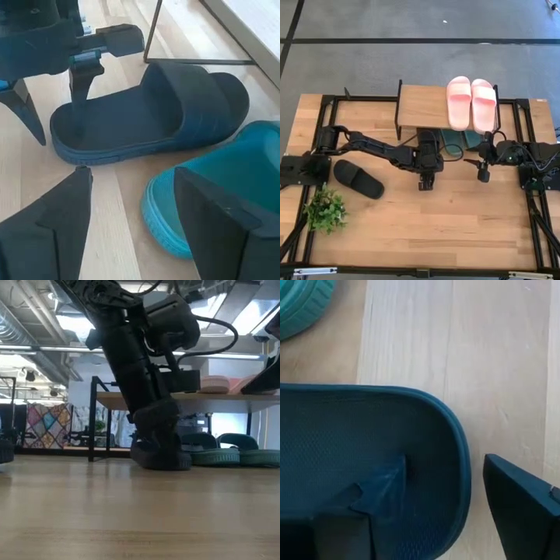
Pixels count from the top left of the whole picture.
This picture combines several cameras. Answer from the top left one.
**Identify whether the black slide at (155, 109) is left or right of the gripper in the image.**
Right.

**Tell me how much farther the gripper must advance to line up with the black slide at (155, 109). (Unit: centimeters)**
Approximately 18.8 centimeters.

